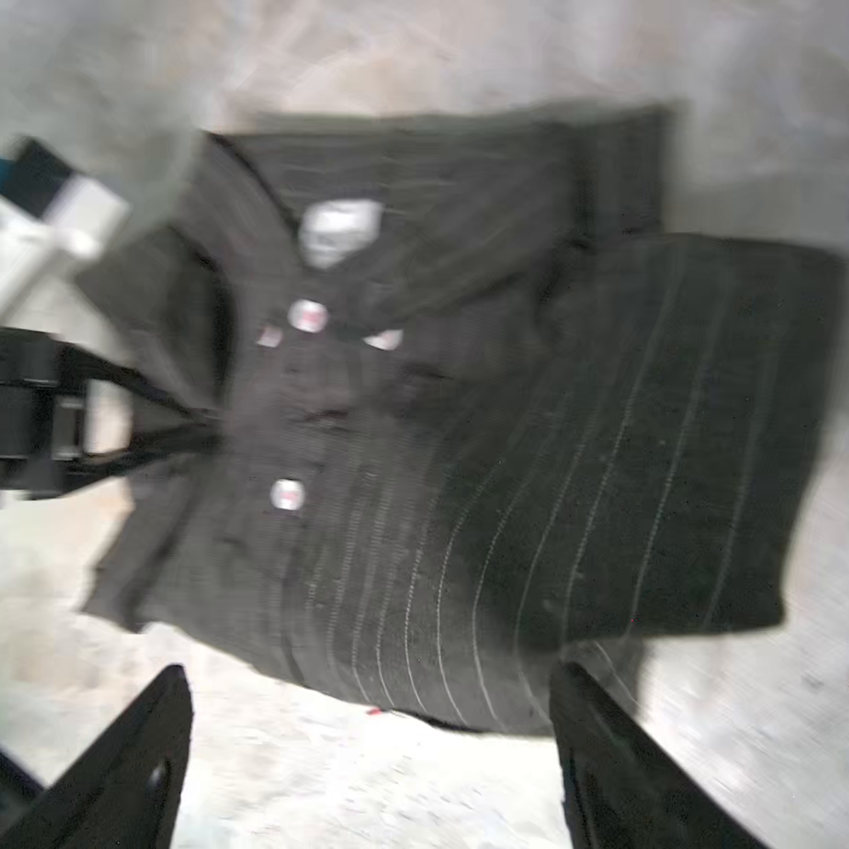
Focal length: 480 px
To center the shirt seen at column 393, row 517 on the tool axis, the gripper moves 1.3 centimetres right and 2.5 centimetres down.
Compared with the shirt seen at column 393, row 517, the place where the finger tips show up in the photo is lower.
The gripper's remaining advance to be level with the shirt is 8.4 centimetres.
